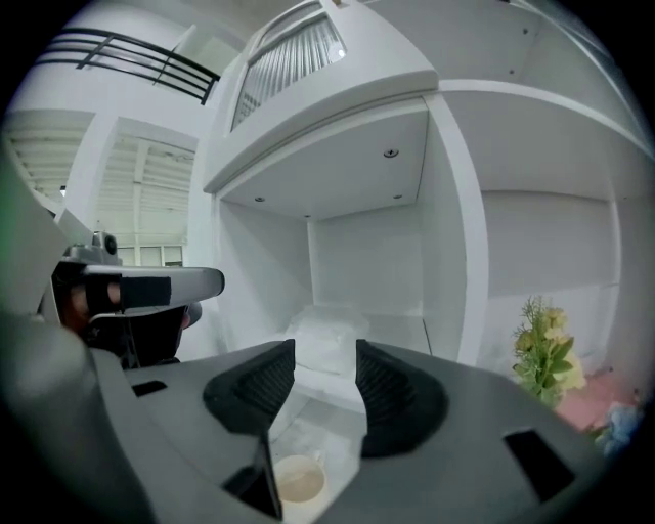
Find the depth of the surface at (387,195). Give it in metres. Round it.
Around 0.23 m
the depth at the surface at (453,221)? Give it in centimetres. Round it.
Around 9 cm
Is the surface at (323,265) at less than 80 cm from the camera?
Yes
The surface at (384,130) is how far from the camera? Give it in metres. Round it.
Around 0.10 m
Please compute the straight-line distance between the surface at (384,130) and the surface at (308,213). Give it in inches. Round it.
Around 9 in
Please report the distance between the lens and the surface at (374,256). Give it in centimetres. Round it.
Around 32 cm
